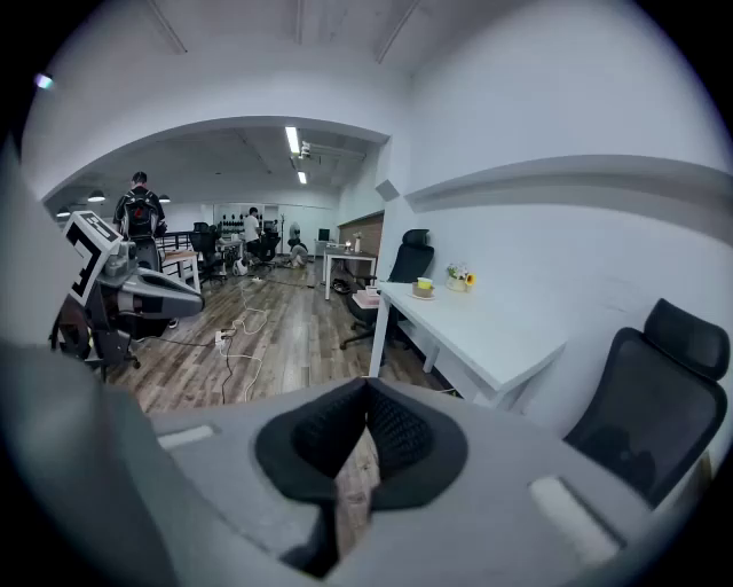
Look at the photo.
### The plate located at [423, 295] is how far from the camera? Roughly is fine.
Close to 0.8 m.

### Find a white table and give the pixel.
[487, 335]

